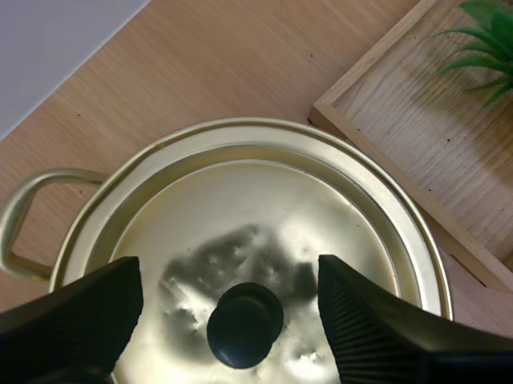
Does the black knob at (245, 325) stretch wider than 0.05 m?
no
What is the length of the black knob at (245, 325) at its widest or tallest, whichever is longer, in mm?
32 mm
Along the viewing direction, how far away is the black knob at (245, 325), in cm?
10.4 cm
